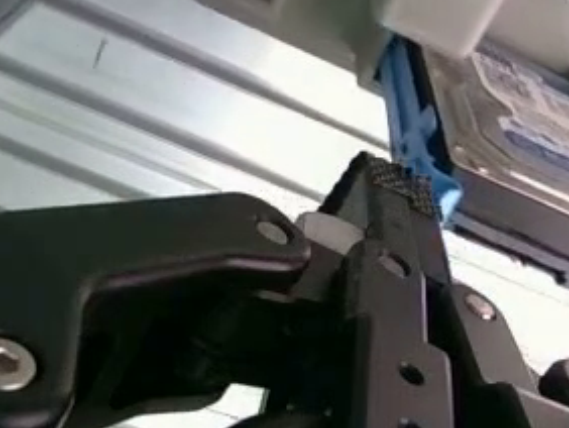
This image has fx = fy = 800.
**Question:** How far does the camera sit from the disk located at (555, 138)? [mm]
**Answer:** The disk located at (555, 138) sits about 266 mm away.

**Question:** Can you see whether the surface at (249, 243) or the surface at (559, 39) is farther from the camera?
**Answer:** Probably the surface at (559, 39).

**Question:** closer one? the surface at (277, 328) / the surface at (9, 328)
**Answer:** Closer: the surface at (9, 328)

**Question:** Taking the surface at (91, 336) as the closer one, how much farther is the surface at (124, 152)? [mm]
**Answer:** I'd say 305 mm.

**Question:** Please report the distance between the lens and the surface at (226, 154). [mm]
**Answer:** 393 mm.

